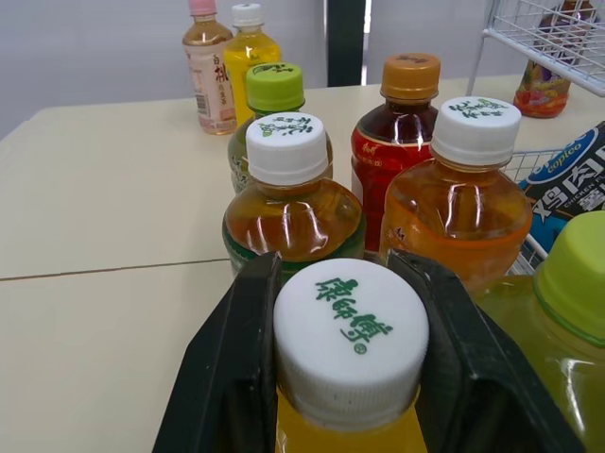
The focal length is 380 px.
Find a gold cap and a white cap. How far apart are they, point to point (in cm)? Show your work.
Gold cap: at (410, 75), depth ≈ 19.2 cm
White cap: at (352, 323), depth ≈ 7.2 cm
Offset across the image ≈ 10.6 cm
Depth offset = 19.2 - 7.2 = 12.0 cm
Straight-line distance = sqrt(offset across the image^2 + depth offset^2) = sqrt(10.6^2 + 12.0^2) = 16.0 cm
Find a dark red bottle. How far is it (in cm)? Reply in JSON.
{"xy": [391, 137], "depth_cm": 21.4}
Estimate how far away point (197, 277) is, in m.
0.30
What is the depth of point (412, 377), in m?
0.07
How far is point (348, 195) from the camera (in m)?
0.17
